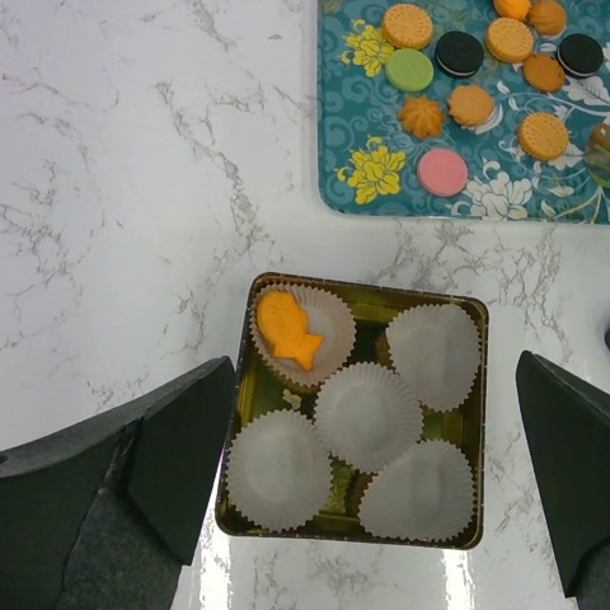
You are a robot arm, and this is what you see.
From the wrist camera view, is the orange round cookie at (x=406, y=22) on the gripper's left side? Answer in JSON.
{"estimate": false}
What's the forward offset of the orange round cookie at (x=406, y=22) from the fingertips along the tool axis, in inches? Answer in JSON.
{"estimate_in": 16.5}
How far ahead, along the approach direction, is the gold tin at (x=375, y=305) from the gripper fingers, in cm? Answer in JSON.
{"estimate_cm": 15.8}
